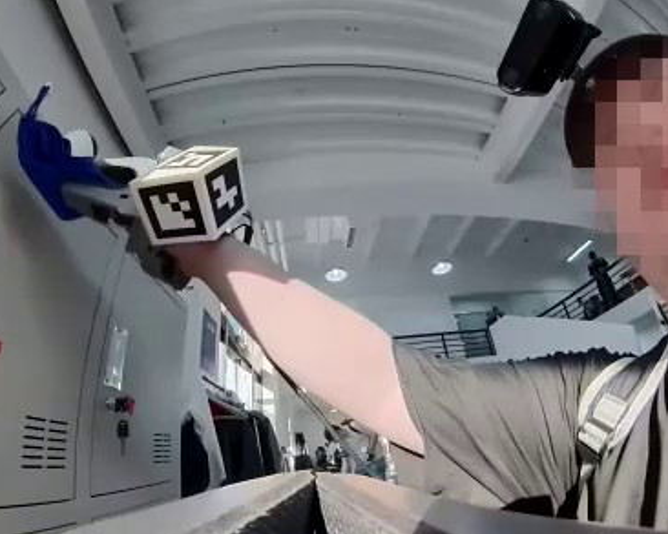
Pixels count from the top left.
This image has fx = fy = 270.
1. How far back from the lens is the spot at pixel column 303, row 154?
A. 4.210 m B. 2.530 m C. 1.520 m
C
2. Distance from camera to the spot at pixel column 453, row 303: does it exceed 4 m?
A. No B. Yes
B
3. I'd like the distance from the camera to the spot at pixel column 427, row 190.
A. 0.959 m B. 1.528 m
B
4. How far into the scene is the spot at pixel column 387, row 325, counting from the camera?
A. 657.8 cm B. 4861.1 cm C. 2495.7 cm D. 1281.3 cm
A
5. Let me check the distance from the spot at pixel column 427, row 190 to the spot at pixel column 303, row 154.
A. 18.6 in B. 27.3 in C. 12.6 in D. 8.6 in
B
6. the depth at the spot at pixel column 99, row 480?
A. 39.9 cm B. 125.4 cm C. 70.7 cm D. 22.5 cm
D
